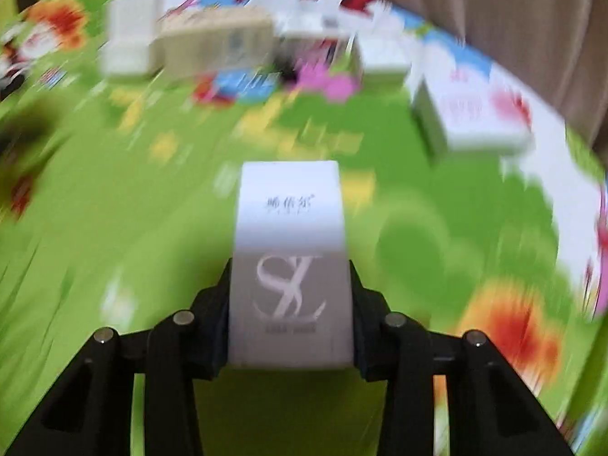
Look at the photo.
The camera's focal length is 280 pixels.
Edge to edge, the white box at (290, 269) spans 4.2 cm.
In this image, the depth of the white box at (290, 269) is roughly 9.7 cm.
